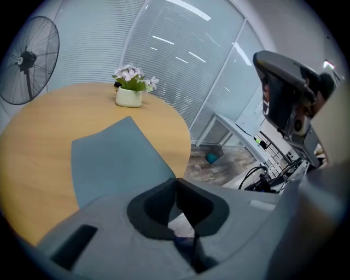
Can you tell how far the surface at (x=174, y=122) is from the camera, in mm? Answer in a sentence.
The surface at (x=174, y=122) is at a depth of 390 millimetres.

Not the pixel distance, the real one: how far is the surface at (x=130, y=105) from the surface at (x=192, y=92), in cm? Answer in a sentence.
Between the surface at (x=130, y=105) and the surface at (x=192, y=92), the distance is 88.9 centimetres.

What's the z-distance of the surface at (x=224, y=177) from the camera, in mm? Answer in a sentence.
Looking through the camera, the surface at (x=224, y=177) is about 1276 millimetres away.

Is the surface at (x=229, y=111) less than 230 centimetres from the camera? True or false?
true

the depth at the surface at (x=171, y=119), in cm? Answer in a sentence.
The z-distance from the camera to the surface at (x=171, y=119) is 40.1 centimetres.

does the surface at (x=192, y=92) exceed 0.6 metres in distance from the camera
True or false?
true

